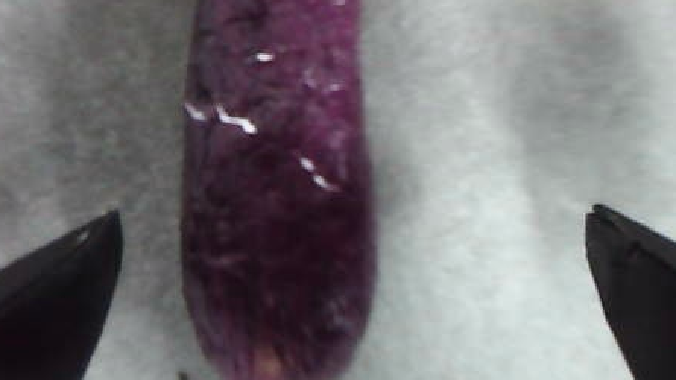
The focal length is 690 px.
Input: sideways offset the purple eggplant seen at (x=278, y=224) vs gripper
Give it in inches.
Output: 0.5 inches to the left.
